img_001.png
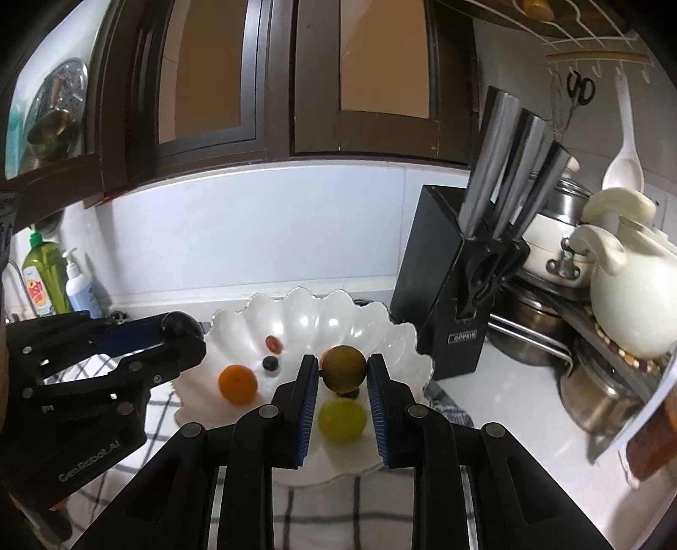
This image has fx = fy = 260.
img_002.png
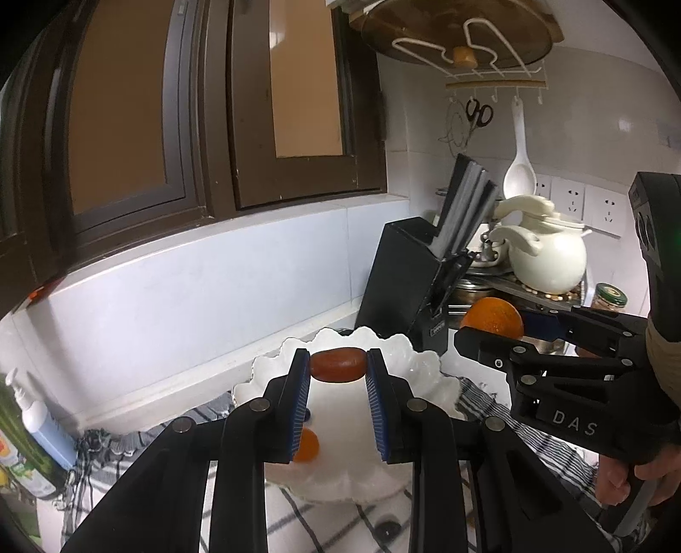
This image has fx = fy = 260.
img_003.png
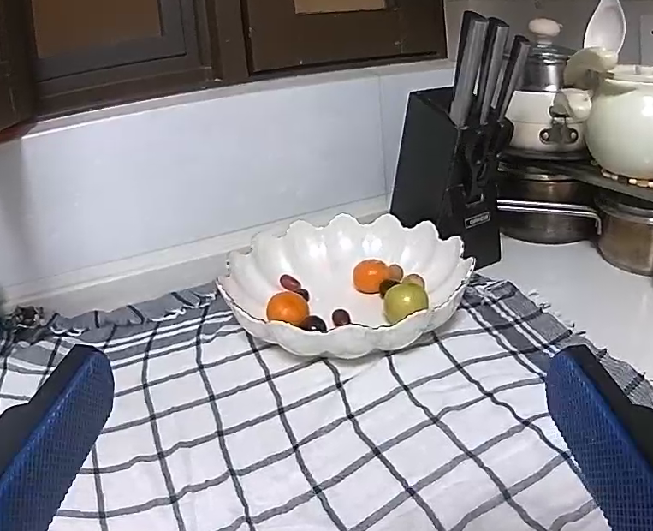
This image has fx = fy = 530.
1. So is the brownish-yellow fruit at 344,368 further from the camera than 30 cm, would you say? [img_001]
no
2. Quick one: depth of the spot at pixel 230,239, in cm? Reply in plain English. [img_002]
The z-distance from the camera to the spot at pixel 230,239 is 33.5 cm.
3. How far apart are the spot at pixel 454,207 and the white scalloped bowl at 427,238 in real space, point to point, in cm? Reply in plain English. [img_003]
Measured point to point, the spot at pixel 454,207 and the white scalloped bowl at 427,238 are 5.2 cm apart.
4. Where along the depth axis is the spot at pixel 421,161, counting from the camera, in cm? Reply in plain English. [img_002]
In camera coordinates, the spot at pixel 421,161 has a depth of 52.6 cm.
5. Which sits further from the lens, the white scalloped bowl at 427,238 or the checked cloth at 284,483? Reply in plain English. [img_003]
As for the checked cloth at 284,483 and the white scalloped bowl at 427,238, the farther away is the white scalloped bowl.
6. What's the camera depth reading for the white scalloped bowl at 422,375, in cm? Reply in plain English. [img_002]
Along the camera's viewing axis, the white scalloped bowl at 422,375 is 34.0 cm out.
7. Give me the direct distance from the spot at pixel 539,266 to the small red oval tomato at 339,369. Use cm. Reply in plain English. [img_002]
distance from the spot at pixel 539,266 to the small red oval tomato at 339,369 is roughly 38.7 cm
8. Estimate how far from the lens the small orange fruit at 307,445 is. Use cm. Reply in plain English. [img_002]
The estimated depth of the small orange fruit at 307,445 from the camera is 25.6 cm.
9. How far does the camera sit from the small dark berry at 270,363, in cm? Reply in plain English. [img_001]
The depth of the small dark berry at 270,363 is 31.7 cm.
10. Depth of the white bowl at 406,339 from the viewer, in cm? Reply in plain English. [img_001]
The white bowl at 406,339 is at a depth of 30.0 cm.
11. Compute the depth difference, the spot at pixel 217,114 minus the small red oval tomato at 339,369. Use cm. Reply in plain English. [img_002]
From the camera, the spot at pixel 217,114 is more distant than the small red oval tomato at 339,369 by 19.6 cm.
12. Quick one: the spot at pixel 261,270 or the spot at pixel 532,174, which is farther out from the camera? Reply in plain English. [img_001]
Of the spot at pixel 532,174 and the spot at pixel 261,270, the more remote from the camera is the spot at pixel 261,270.
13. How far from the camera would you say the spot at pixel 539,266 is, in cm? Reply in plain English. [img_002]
Along the camera's viewing axis, the spot at pixel 539,266 is 32.1 cm out.
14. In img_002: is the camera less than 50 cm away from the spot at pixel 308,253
yes
